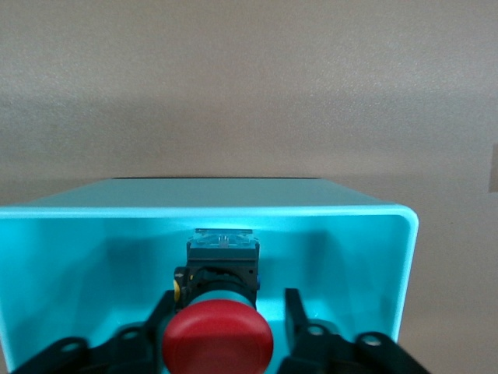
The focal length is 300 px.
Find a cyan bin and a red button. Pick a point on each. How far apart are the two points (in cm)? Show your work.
Cyan bin: pixel (234, 211), depth ≈ 10.3 cm
Red button: pixel (219, 339), depth ≈ 10.1 cm
Offset across the image ≈ 4.3 cm
Depth offset = 10.3 − 10.1 = 0.2 cm
Distance = √(offset across the image² + depth offset²) = √(4.3² + 0.2²) = 4.3 cm
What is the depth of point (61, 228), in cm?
13.0
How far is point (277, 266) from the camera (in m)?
0.185
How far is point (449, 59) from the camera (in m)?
0.161
